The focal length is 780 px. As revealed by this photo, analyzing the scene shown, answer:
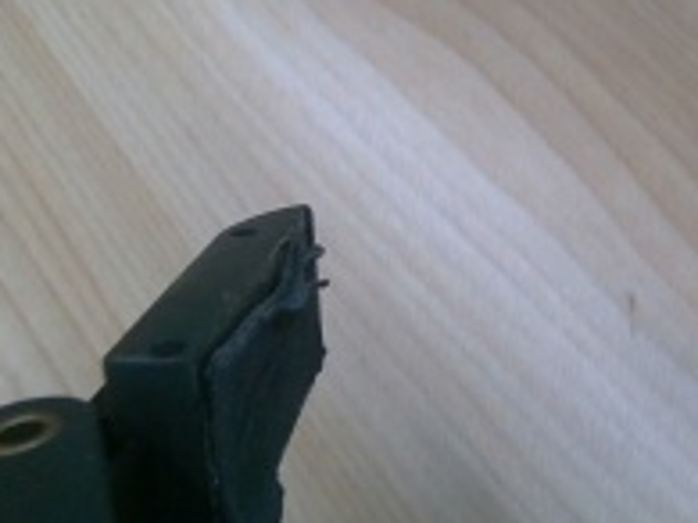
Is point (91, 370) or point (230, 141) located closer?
point (91, 370)

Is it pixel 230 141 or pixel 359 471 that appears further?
pixel 230 141

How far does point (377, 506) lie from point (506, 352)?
0.124 feet

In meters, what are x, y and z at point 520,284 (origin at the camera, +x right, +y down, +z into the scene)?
(0.036, 0.005, 0.160)

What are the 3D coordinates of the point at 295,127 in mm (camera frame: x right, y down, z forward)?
(-11, -29, 171)

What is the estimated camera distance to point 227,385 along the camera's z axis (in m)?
0.073

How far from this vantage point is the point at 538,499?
0.471 feet

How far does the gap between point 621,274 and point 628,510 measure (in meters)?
0.049

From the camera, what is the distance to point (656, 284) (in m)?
0.163

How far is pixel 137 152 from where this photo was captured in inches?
6.51

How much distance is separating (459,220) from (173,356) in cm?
10.3

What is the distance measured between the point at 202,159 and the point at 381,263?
42mm

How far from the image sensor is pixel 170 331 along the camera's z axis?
74mm

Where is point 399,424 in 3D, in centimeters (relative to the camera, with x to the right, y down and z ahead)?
(1.0, 3.0, 14.7)

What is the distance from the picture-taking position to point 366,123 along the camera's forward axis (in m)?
0.173

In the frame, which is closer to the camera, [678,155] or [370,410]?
[370,410]

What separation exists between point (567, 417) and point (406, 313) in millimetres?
38

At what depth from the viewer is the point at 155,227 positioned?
15.9 cm

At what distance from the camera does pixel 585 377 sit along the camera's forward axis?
0.153 meters

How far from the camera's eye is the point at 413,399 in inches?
5.88
